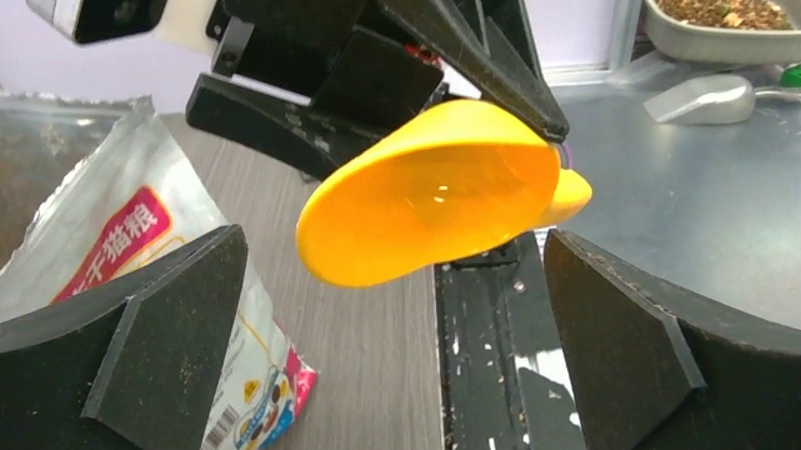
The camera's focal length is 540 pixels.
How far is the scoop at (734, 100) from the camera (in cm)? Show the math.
Physical size ≈ 6.6 cm
Edge pixels: (734, 75), (734, 123)
Apparent size = 123 - 75 = 48 px
Distance = focal length · physical size / apparent size = 540 · 6.6 / 48 = 74.2 cm
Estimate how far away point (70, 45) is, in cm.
84.6
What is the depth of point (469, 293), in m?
0.54
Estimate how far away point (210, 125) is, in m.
0.22
